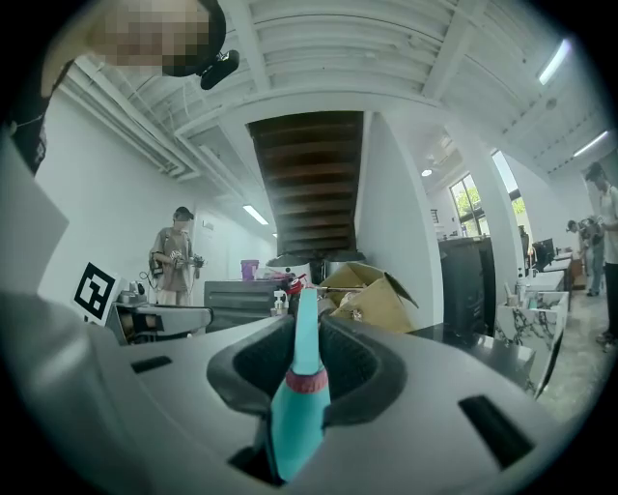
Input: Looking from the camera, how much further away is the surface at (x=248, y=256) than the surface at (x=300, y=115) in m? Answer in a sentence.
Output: Measured from the camera, the surface at (x=248, y=256) sits behind the surface at (x=300, y=115) by 2.40 metres.
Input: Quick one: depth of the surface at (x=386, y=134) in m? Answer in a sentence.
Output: The depth of the surface at (x=386, y=134) is 1.07 metres.
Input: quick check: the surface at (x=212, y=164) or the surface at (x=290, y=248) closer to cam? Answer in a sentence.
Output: In the comparison between the surface at (x=212, y=164) and the surface at (x=290, y=248), the closer to the camera is the surface at (x=212, y=164).
